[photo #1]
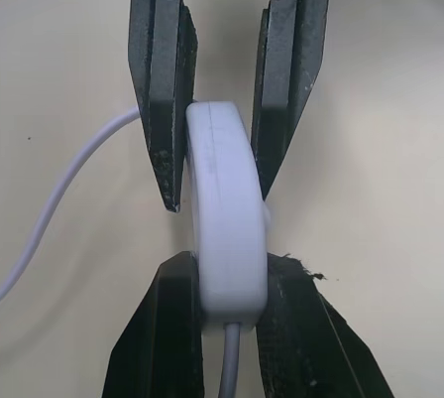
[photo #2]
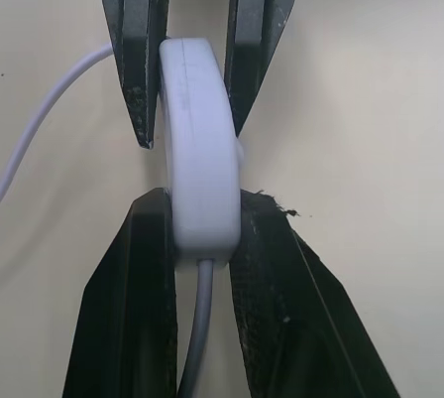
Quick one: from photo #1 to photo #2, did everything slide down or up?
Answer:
Up
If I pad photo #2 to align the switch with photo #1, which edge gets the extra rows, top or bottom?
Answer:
Top
